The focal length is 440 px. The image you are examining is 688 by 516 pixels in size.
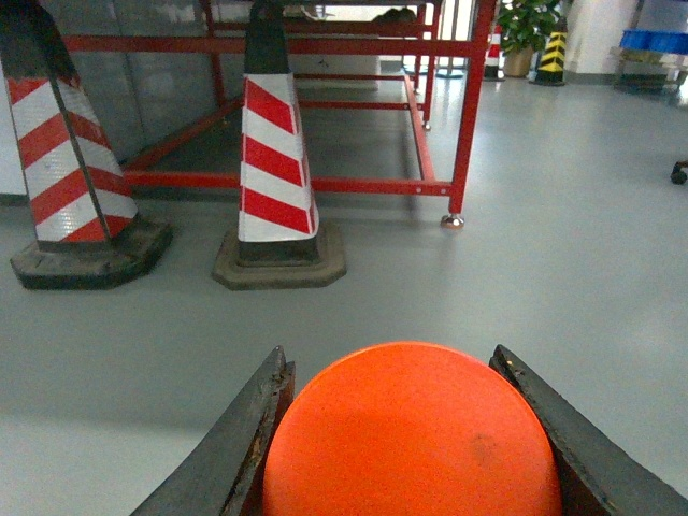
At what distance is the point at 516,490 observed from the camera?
6.6cm

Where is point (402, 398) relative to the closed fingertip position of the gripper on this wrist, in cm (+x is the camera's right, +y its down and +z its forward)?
(0.0, -0.1, -3.1)

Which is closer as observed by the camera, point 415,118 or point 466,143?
point 466,143

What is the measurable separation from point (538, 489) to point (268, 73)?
3.579 ft

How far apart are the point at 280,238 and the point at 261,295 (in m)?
0.165

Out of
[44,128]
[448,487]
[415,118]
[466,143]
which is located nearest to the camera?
[448,487]

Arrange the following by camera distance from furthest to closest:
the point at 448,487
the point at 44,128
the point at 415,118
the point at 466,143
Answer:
the point at 415,118
the point at 466,143
the point at 44,128
the point at 448,487

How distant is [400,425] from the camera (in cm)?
6.7

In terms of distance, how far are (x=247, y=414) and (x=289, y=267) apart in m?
1.129

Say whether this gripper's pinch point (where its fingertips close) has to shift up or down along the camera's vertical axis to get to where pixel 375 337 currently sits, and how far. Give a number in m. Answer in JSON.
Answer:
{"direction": "down", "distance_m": 0.139}

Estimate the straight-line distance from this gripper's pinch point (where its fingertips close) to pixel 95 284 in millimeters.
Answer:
1240

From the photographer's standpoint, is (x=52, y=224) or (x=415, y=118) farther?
(x=415, y=118)

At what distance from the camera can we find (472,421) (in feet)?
0.225

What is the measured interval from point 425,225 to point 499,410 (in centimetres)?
146.4

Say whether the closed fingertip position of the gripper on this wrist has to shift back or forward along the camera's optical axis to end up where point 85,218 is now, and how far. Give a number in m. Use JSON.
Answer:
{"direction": "forward", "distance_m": 1.035}

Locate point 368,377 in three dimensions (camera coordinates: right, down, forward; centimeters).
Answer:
(0.3, 1.9, 7.2)

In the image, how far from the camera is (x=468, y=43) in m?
1.188

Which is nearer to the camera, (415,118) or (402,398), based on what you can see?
(402,398)

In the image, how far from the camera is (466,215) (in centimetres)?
158.1

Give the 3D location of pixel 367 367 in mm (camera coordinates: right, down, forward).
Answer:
(3, 17, 73)

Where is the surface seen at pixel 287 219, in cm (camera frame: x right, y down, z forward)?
(-17.0, -12.6, 116.2)

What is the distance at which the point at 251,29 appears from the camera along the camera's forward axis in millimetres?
987

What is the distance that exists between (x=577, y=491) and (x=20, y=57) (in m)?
1.294

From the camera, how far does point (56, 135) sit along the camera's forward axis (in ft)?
3.429

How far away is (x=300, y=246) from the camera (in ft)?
3.926

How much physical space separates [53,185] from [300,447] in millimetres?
1293

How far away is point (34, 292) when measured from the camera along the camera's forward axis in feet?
3.693
